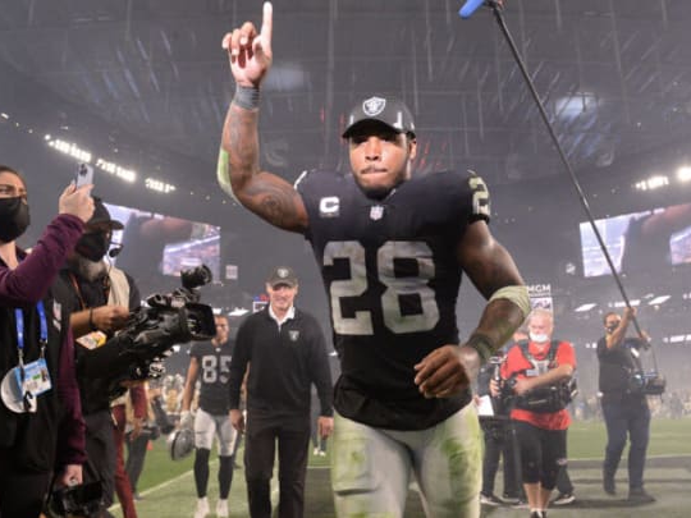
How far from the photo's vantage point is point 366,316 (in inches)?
92.9

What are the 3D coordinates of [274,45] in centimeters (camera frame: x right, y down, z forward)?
(-231, -695, 1940)

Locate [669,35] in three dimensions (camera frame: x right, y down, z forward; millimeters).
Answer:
(10465, -7226, 19273)

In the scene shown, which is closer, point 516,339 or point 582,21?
point 516,339

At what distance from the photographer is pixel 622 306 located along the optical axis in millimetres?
36131

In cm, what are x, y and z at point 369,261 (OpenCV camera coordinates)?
(9, 1, 238)

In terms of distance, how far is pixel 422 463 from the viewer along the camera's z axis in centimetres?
232

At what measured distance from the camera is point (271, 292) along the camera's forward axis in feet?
19.7

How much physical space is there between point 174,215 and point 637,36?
21858 millimetres

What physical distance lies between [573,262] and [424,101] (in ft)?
50.8

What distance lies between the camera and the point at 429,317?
235 cm

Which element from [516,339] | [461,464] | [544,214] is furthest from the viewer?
[544,214]

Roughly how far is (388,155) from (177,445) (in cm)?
561

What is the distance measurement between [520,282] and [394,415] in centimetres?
73

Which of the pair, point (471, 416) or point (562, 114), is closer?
point (471, 416)

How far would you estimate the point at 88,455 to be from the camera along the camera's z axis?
143 inches

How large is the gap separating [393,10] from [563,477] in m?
14.6

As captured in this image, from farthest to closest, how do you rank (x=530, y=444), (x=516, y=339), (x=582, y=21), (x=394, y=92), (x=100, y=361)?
(x=394, y=92) > (x=582, y=21) > (x=516, y=339) > (x=530, y=444) > (x=100, y=361)

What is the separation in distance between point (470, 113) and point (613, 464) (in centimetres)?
1839

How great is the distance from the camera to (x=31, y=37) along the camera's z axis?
1970cm

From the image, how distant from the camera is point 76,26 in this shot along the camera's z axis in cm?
1884

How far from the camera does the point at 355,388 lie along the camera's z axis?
2.39 metres
